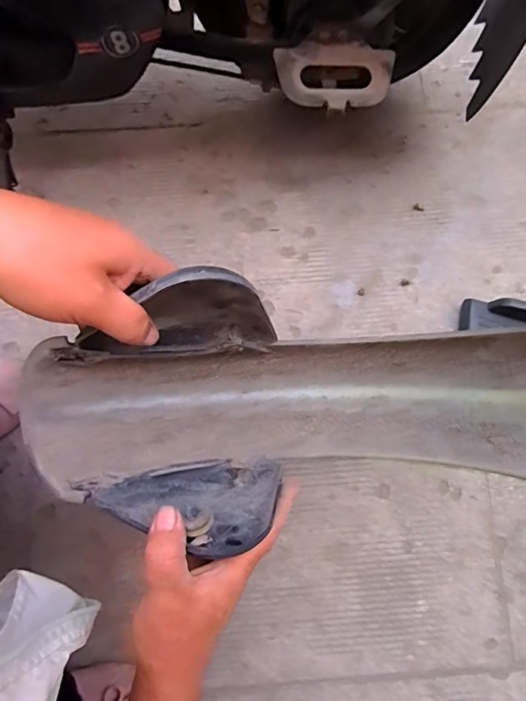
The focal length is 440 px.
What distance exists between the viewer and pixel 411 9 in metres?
0.590

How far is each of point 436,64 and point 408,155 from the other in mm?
169

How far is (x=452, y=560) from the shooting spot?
0.506m

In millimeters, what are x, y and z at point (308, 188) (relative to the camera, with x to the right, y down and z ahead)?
(73, -236, 698)

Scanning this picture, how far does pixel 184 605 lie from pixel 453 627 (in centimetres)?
40.3

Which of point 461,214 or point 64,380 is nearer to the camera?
point 64,380

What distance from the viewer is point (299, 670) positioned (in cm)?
48.3

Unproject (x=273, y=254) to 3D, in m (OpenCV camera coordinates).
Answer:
(0.020, -0.133, 0.669)

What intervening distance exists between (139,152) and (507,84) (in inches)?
22.64

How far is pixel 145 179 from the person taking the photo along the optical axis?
72.0cm

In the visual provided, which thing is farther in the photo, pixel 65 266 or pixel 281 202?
pixel 281 202

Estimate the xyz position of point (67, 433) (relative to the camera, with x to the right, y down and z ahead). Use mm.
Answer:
(-148, 67, 352)

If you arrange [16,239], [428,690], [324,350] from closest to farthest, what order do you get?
[16,239], [324,350], [428,690]

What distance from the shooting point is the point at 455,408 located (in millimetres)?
368

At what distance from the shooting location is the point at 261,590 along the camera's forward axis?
51.9 centimetres

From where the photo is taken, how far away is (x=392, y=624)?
0.492 metres

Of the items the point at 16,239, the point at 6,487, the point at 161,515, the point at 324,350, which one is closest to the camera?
the point at 16,239

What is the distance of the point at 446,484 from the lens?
0.536 m

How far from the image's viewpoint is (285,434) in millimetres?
418

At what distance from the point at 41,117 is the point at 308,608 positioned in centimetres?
81.5

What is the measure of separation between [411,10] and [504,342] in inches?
19.23

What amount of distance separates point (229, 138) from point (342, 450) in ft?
1.802

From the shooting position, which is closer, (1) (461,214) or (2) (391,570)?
(2) (391,570)
